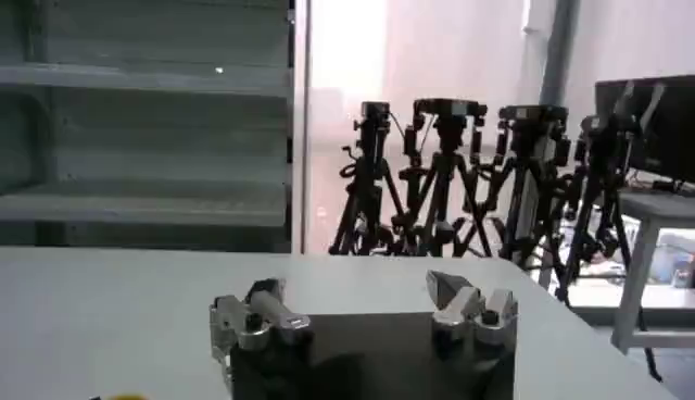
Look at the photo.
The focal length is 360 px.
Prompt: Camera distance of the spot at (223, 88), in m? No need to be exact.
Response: 0.9 m.

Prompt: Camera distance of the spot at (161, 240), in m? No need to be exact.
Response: 1.4 m.

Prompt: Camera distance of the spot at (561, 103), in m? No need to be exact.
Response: 1.6 m.

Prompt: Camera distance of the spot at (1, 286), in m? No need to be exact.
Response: 0.5 m.

